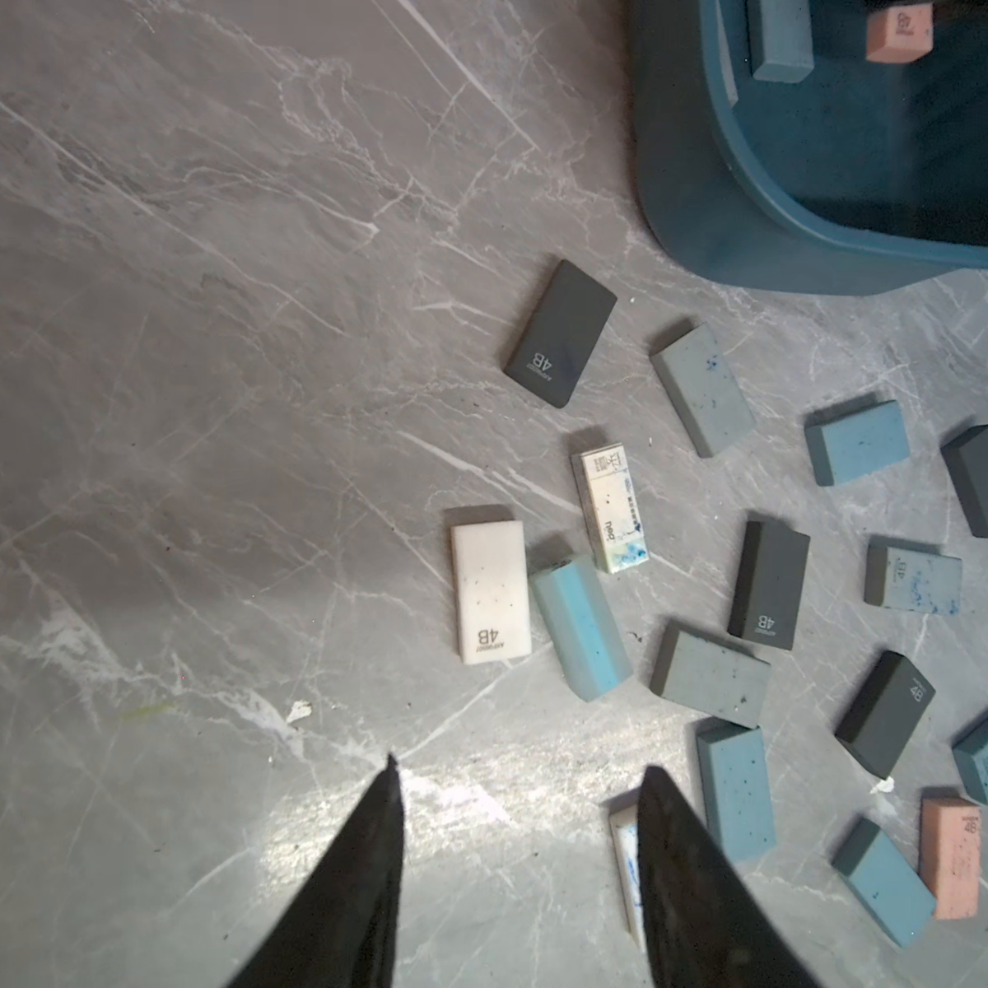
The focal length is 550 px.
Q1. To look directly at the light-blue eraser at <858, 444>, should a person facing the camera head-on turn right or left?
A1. Left.

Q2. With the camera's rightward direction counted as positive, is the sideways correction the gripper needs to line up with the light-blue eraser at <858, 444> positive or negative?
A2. Positive.

